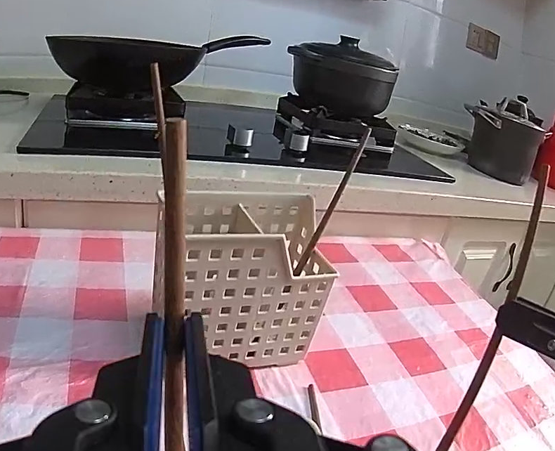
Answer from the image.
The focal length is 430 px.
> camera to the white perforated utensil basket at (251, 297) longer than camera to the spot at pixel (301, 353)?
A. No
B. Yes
A. No
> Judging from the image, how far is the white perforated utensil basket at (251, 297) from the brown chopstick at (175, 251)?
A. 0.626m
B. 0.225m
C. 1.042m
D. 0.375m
B. 0.225m
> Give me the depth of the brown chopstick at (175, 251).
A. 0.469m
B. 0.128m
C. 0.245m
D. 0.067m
B. 0.128m
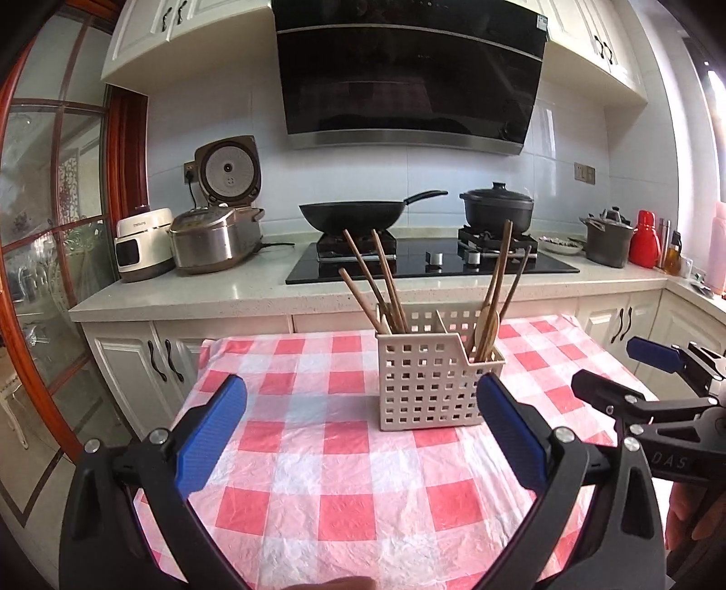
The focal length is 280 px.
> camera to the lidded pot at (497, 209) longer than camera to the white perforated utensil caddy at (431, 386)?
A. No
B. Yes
B. Yes
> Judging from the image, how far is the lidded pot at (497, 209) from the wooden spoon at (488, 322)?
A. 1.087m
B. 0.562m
B. 0.562m
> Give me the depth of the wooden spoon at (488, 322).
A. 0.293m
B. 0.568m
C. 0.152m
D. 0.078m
A. 0.293m
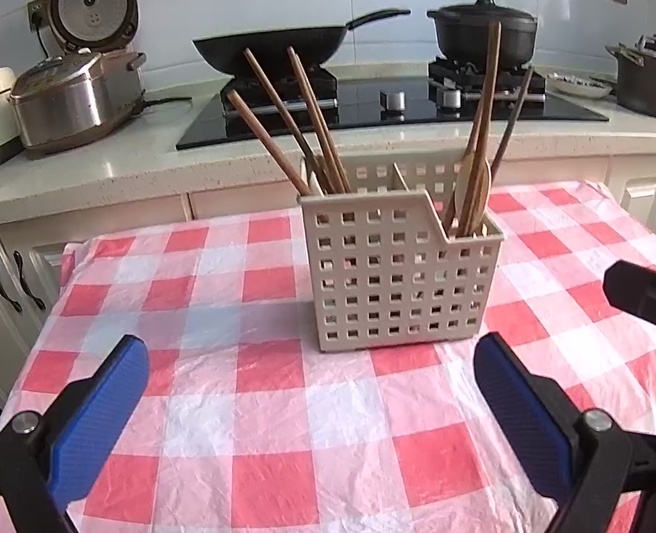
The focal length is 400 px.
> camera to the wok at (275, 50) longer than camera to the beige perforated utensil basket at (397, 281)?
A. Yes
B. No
A. Yes
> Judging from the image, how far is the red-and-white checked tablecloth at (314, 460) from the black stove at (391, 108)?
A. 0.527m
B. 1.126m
A. 0.527m
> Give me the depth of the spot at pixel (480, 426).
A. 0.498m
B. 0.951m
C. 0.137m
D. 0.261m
D. 0.261m
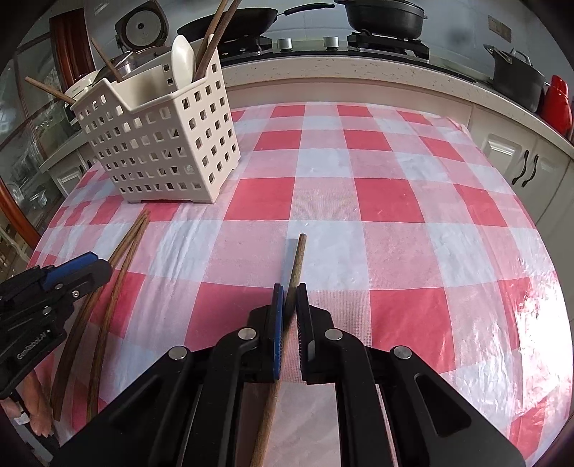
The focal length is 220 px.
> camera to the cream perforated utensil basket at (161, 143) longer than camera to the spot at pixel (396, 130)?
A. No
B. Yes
A. No
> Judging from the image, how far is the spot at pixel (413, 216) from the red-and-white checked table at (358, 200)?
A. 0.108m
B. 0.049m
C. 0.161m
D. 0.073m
B. 0.049m
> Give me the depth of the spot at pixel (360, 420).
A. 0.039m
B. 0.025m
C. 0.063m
A. 0.039m
